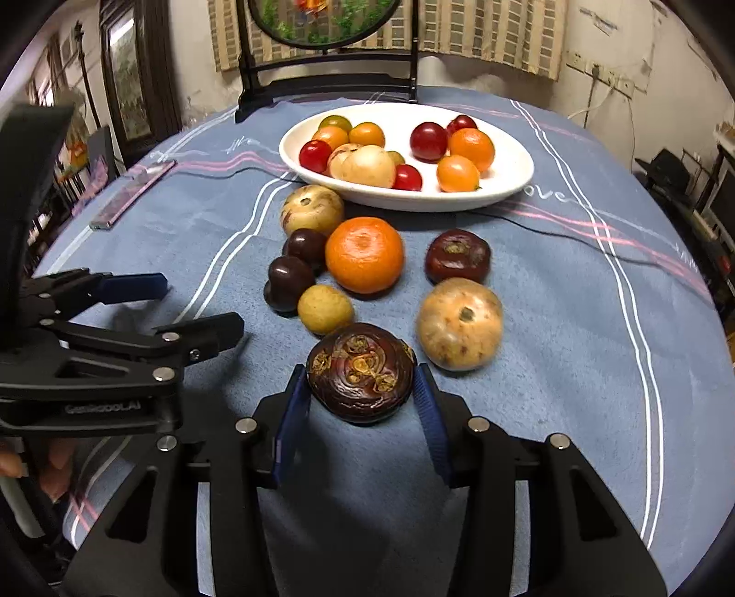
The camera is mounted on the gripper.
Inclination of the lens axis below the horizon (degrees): 53
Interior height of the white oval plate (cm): 3
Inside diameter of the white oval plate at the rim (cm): 24
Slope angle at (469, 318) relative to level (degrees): 7
